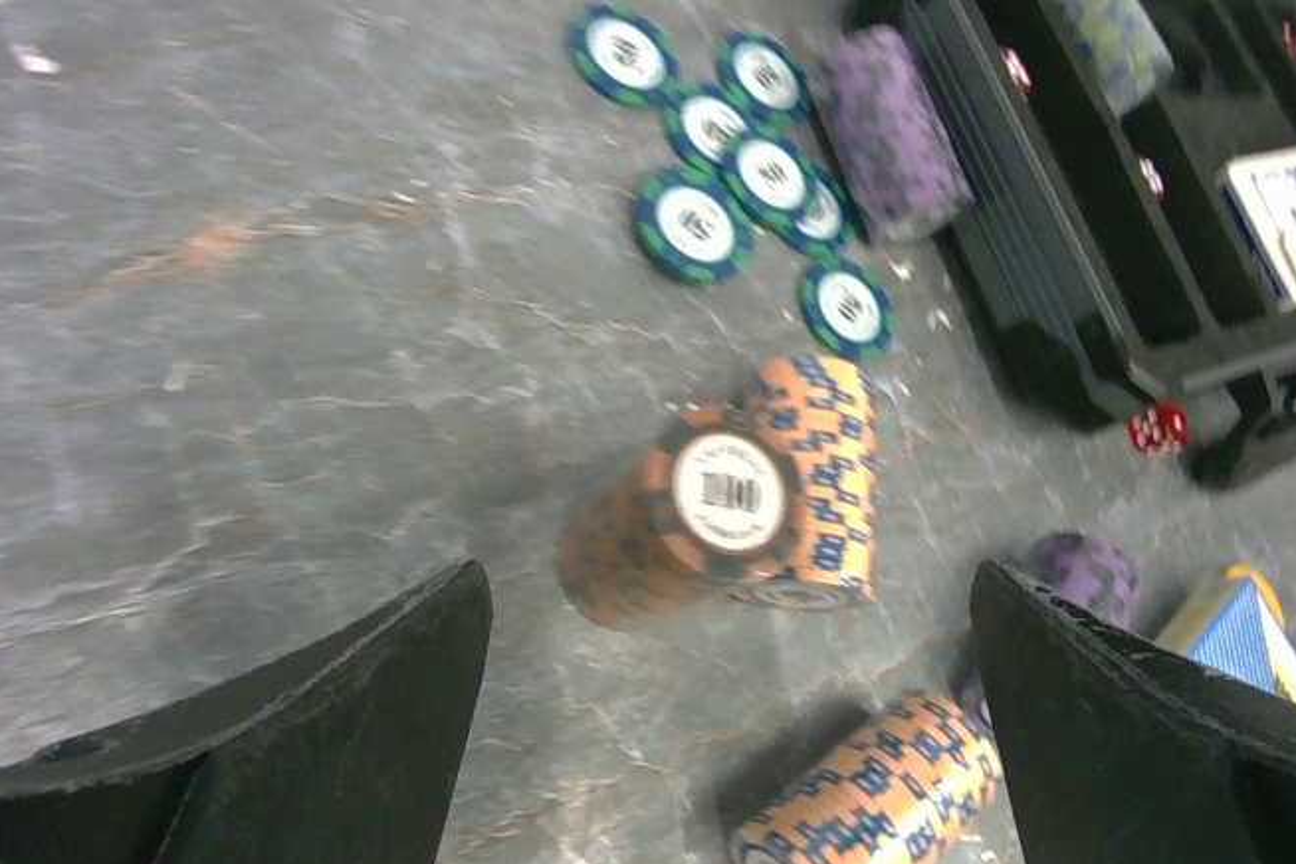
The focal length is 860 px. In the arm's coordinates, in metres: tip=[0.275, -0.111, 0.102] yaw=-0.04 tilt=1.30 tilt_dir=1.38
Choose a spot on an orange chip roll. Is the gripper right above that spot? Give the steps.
Orange chip roll: at (847, 841)
Spot straight below the gripper: (564, 665)
Offset right in the picture ≈ 0.063 m
Offset up in the picture ≈ -0.044 m
Picture right, in the arm's axes = (cos(yaw), sin(yaw)) = (cos(-0.04), sin(-0.04)) = (0.999, -0.040)
Picture up, in the arm's axes = (-sin(yaw), cos(yaw)) = (0.040, 0.999)
Move = offset right · picture right + offset up · picture up = 0.063 · (0.999, -0.040) + (-0.044) · (0.040, 0.999) = (0.061, -0.046) m
Goal = tip + move = (0.275, -0.111) + (0.061, -0.046) = (0.336, -0.157) m
Length of the move = √(0.061² + (-0.046)²) = 0.076 m
Lined up (within 0.02 m)? 0.076 ≥ 0.02, so no
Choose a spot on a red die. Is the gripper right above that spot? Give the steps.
Red die: at (1162, 434)
Spot straight below the gripper: (564, 665)
Offset right in the picture ≈ 0.252 m
Offset up in the picture ≈ 0.115 m
Picture right, in the arm's axes = (cos(yaw), sin(yaw)) = (cos(-0.04), sin(-0.04)) = (0.999, -0.040)
Picture up, in the arm's axes = (-sin(yaw), cos(yaw)) = (0.040, 0.999)
Move = offset right · picture right + offset up · picture up = 0.252 · (0.999, -0.040) + 0.115 · (0.040, 0.999) = (0.256, 0.105) m
Goal = tip + move = (0.275, -0.111) + (0.256, 0.105) = (0.531, -0.006) m
Length of the move = √(0.256² + 0.105²) = 0.277 m
Lined up (within 0.02 m)? 0.277 ≥ 0.02, so no
